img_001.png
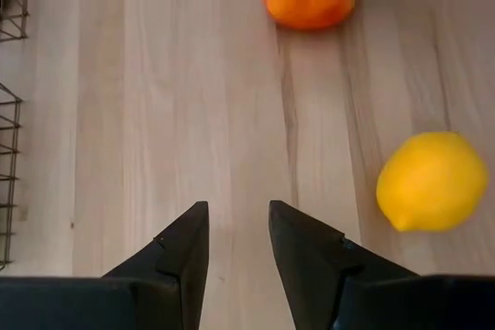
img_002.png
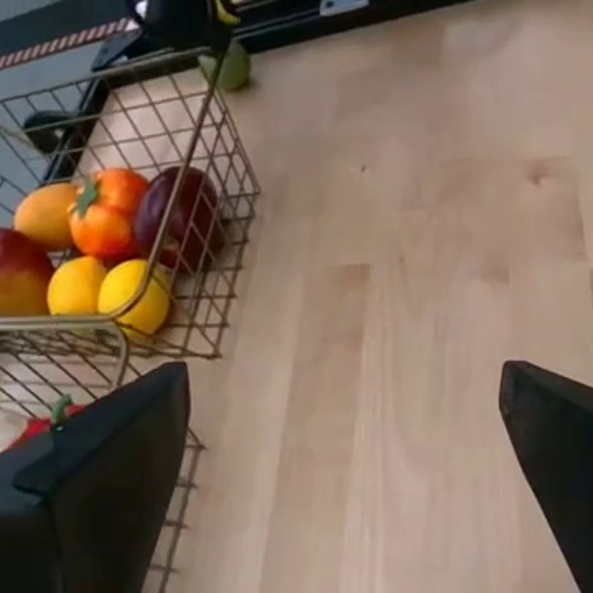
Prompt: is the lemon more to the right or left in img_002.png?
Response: left

